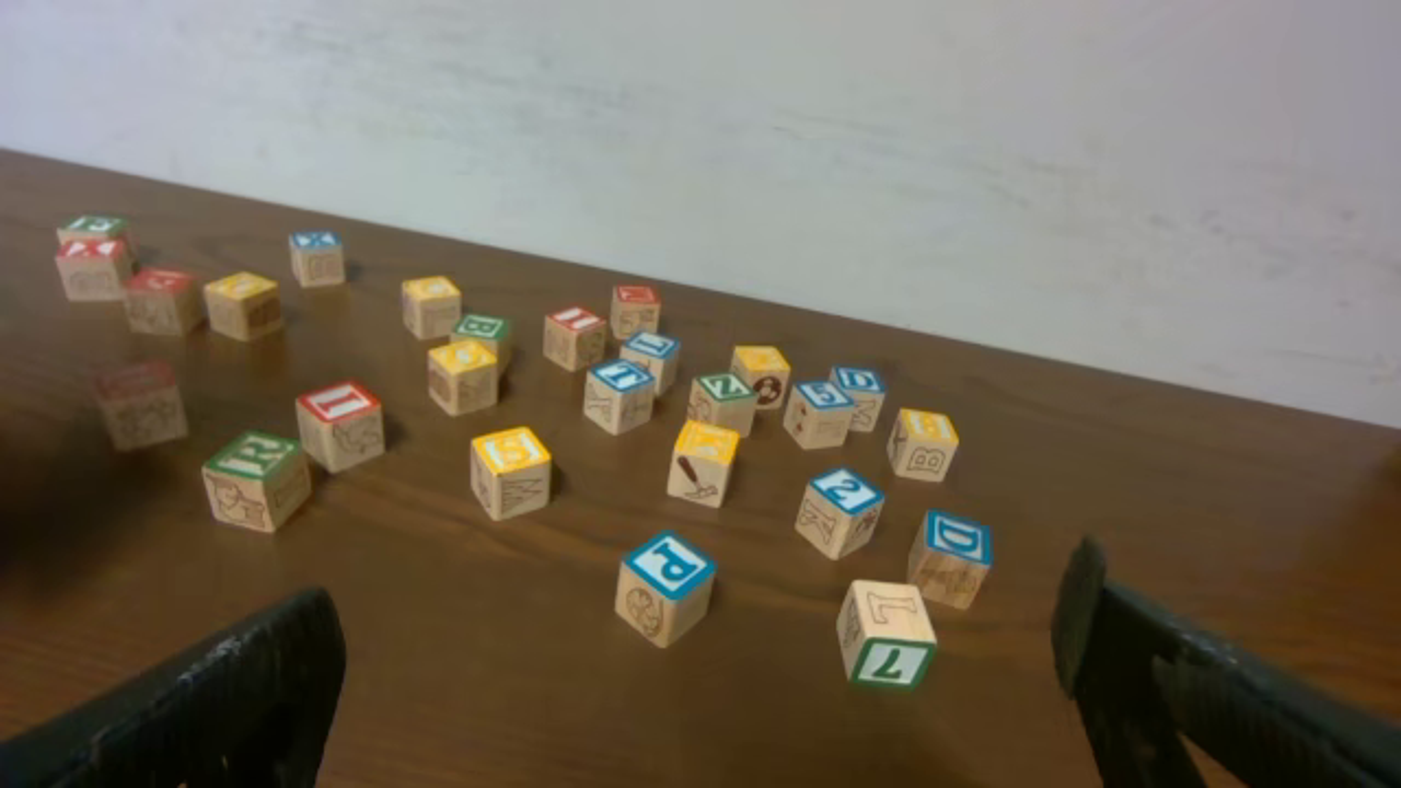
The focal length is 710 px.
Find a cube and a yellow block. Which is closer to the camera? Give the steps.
Cube: pixel (255, 471), depth: about 30.3 cm
Yellow block: pixel (708, 441), depth: about 37.6 cm
Depths: 30.3 < 37.6
Closer to the camera: cube
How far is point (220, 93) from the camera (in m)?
0.600
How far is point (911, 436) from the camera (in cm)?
42.1
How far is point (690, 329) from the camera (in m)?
0.555
